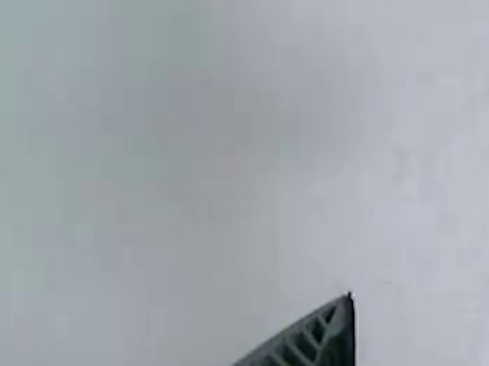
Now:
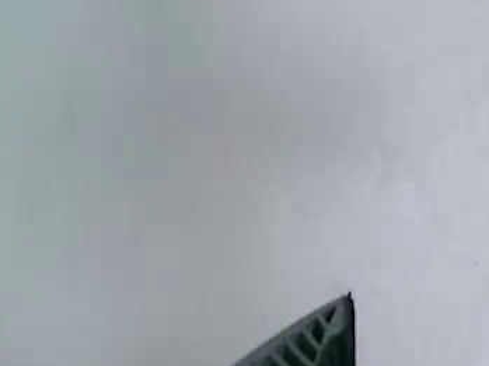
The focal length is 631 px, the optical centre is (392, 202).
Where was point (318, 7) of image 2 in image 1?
[330, 20]
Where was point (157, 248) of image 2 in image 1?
[178, 245]
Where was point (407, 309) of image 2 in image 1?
[412, 301]
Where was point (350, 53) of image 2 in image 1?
[360, 63]
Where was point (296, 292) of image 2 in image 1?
[309, 285]
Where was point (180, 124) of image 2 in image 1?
[199, 128]
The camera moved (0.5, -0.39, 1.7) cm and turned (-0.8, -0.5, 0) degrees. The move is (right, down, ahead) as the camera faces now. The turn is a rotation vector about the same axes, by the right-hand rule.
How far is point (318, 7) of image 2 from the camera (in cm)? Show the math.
In image 1: (330, 20)
Lens distortion: small
Corrected for the turn = (330, 20) rotated by (0.8, 0.5, 0) degrees = (335, 11)
Disparity in x = 335 - 318 = 17 px
Pixels from centre = 335 - 392 = -57 px
Depth = (focal length * move right - pixels from centre * move ahead) / disparity = (631 * 0.5 - (-57) * 1.7) / 17 = (315.5 - (-96.9)) / 17 = 412.4 / 17 = 24.3 cm
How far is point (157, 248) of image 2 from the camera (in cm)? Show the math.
In image 1: (178, 245)
Lens distortion: small
Corrected for the turn = (178, 245) rotated by (0.8, 0.5, 0) degrees = (184, 236)
Disparity in x = 184 - 157 = 27 px
Pixels from centre = 184 - 392 = -208 px
Depth = (focal length * move right - pixels from centre * move ahead) / disparity = (631 * 0.5 - (-208) * 1.7) / 27 = (315.5 - (-353.6)) / 27 = 669.1 / 27 = 24.8 cm
